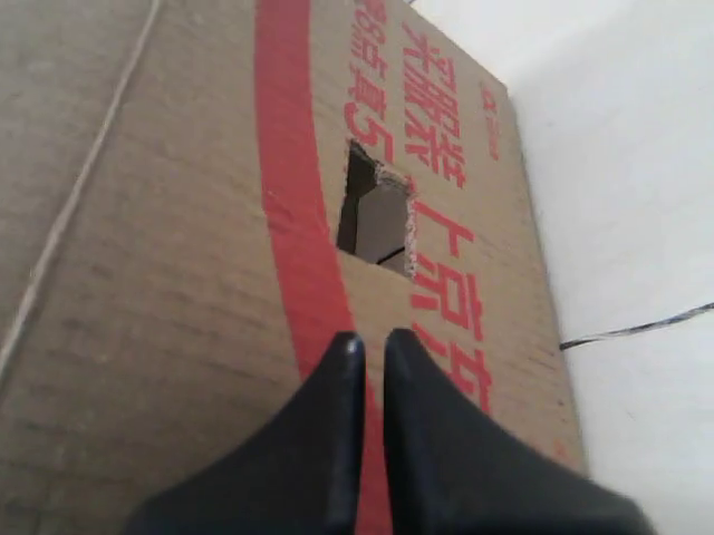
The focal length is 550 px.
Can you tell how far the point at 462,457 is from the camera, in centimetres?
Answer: 6.8
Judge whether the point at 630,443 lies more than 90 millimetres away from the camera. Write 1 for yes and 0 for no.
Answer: 1
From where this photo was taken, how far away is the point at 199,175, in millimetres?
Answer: 139
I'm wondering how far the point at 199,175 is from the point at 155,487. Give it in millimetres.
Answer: 72
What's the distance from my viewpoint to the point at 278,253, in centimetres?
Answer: 14.6
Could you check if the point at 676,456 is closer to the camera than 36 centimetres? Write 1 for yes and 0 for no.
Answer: 1
